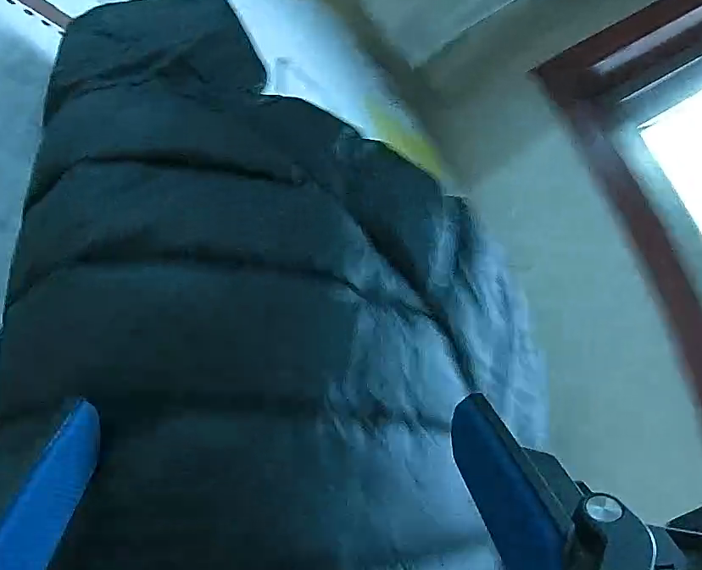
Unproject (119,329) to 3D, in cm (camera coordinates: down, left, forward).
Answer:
(1.1, 5.6, 11.9)

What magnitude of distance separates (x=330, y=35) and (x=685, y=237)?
68.8 cm

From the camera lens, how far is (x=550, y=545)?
7.4cm

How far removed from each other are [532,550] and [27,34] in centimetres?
29.6

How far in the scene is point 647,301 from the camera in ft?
2.538

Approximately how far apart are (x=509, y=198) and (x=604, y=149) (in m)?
0.213

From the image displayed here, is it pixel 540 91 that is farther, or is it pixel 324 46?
pixel 540 91

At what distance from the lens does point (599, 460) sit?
0.746 m

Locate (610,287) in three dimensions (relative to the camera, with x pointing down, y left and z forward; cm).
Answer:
(0.7, -44.1, 81.1)

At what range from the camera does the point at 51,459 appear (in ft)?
0.271

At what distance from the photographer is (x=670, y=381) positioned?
2.367ft

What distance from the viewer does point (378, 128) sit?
0.705 metres

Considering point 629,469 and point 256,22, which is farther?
point 629,469

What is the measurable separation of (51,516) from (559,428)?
84.5 cm

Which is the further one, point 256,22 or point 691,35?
point 691,35

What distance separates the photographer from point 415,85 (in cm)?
106.8

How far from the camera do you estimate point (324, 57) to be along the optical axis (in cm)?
65.3
